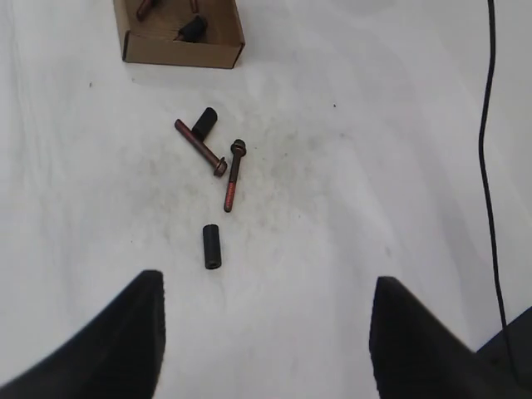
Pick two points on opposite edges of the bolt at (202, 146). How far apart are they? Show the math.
True size: about 7.1 cm
Opposite edges: (180, 119), (223, 172)
Apparent size = sqrt((223 - 180)^2 + (172 - 119)^2) = 68 px
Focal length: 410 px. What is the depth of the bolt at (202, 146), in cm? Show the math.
Distance from the camera = focal length * true size / apparent size = 410 * 7.1 / 68 = 42.8 cm
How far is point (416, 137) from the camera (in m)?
0.576
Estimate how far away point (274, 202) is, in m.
0.441
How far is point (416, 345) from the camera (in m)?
0.107
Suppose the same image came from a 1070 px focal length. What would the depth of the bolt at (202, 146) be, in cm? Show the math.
Distance from the camera = focal length * true size / apparent size = 1070 * 7.1 / 68 = 111.7 cm
